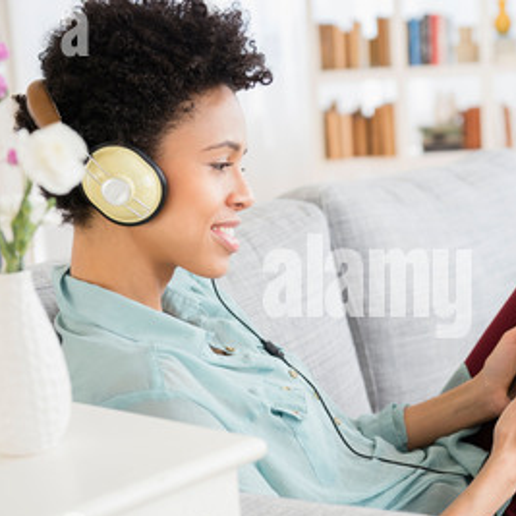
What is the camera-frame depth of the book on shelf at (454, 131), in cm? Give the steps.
Edges: (421, 129), (481, 129)
Actual size across the line of sight ~ 28.9 cm
Apparent size = 481 - 421 = 60 px
Focal length ~ 1100 px
Distance = focal length * actual size / apparent size = 1100 * 28.9 / 60 = 529.8 cm
